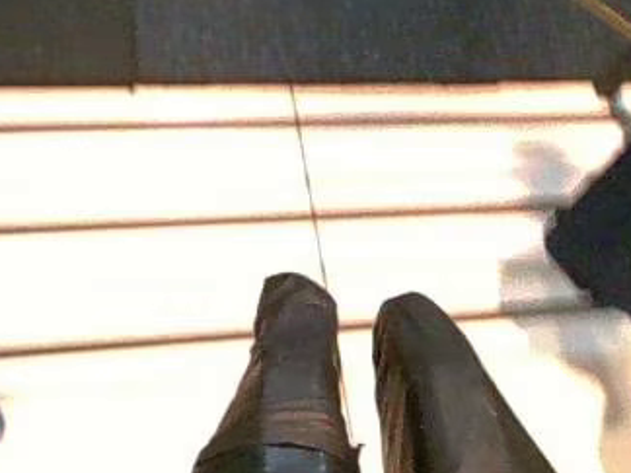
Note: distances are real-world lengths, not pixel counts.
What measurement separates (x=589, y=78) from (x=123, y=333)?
663 mm

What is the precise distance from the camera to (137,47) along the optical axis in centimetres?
89.2

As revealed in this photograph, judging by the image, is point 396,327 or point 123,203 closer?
point 396,327

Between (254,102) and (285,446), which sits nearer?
(285,446)

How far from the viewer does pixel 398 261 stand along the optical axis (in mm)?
836

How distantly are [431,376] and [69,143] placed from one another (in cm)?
80.0

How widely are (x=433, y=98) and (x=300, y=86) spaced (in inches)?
6.31

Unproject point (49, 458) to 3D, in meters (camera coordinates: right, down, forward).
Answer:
(-0.231, 0.193, 0.674)

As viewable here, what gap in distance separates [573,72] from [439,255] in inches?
13.32

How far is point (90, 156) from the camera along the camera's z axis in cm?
82.0

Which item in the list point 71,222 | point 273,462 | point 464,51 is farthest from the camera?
point 464,51

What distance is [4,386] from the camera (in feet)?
2.277

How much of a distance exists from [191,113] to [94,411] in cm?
34.5

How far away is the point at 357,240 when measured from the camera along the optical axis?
83.7 cm

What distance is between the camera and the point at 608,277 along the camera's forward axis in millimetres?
686

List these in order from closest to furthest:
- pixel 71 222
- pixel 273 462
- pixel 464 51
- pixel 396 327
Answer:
pixel 273 462, pixel 396 327, pixel 71 222, pixel 464 51

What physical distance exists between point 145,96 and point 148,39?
7.7cm

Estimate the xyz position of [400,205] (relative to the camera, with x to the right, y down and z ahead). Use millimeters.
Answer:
(92, -34, 866)

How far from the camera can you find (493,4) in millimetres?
1033

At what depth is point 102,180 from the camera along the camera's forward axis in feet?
2.667

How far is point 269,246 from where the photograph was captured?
2.670 feet

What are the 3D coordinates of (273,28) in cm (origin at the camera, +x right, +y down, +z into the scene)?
(-5.1, -24.9, 94.3)

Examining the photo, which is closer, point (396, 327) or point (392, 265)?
point (396, 327)
